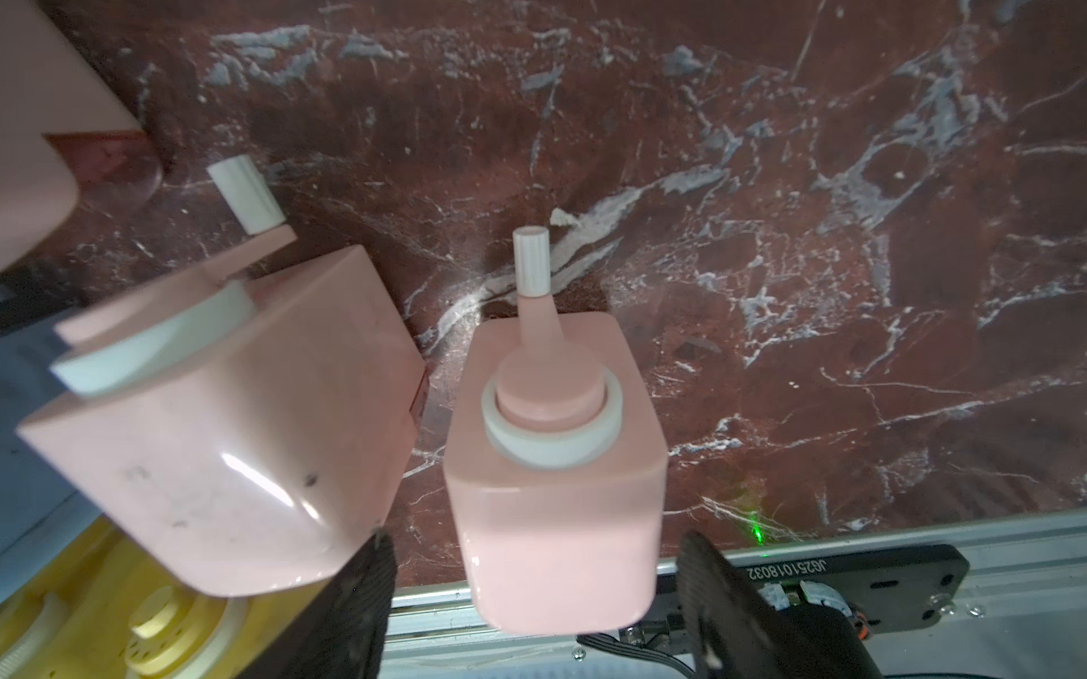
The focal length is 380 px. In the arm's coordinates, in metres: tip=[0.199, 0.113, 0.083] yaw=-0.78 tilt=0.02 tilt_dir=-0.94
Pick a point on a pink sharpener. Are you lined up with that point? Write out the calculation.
Pink sharpener: at (559, 471)
Spot straight below the gripper: (537, 551)
Offset right in the picture: about 0.005 m
Offset up in the picture: about 0.025 m
Picture right, in the arm's axes = (cos(yaw), sin(yaw)) = (cos(-0.78), sin(-0.78)) = (0.711, -0.703)
Picture up, in the arm's axes = (-sin(yaw), cos(yaw)) = (0.703, 0.711)
Move = offset right * picture right + offset up * picture up = 0.005 * (0.711, -0.703) + 0.025 * (0.703, 0.711) = (0.021, 0.014) m
Goal = tip + move = (0.199, 0.113) + (0.021, 0.014) = (0.220, 0.127) m
Distance to move = sqrt(0.021^2 + 0.014^2) = 0.025 m
Lined up (within 0.02 m)? 0.025 >= 0.02, so no
